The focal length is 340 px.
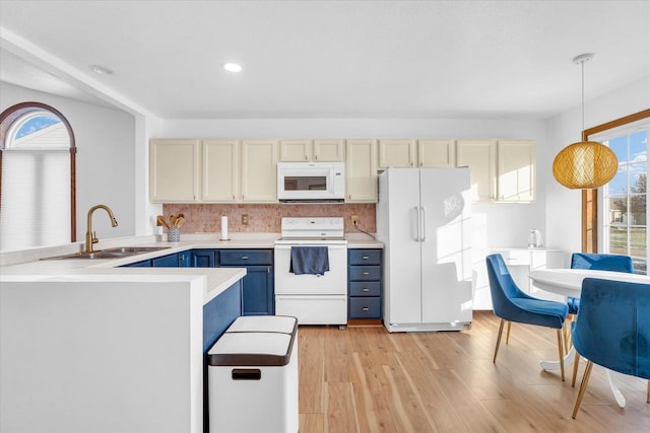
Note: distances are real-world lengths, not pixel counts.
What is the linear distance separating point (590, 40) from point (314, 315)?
323 centimetres

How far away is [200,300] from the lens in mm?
1287

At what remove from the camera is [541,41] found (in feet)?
7.68

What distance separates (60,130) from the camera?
4.00m

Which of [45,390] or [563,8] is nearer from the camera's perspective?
[45,390]

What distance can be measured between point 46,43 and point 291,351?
8.85 feet

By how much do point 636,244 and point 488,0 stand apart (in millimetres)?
2743

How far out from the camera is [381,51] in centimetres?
248

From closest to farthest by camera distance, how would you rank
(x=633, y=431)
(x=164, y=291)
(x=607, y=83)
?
(x=164, y=291)
(x=633, y=431)
(x=607, y=83)

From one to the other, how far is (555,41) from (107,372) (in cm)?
317

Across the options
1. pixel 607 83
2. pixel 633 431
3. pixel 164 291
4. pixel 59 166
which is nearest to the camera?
pixel 164 291

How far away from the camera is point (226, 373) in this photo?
4.34 ft

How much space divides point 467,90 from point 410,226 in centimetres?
143

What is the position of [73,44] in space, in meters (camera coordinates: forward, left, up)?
(2.38, 1.77, 1.21)

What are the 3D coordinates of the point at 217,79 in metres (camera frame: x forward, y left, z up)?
(3.00, 0.95, 1.21)

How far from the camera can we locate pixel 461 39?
2.31 metres

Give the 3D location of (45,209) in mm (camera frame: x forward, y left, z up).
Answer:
(3988, 3290, 84)

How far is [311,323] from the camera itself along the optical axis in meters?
3.58

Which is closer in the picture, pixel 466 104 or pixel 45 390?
pixel 45 390

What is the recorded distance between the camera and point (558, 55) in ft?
8.38

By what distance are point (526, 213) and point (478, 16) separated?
297 cm

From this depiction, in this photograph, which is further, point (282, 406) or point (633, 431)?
point (633, 431)

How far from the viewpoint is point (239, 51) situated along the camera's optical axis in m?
2.48
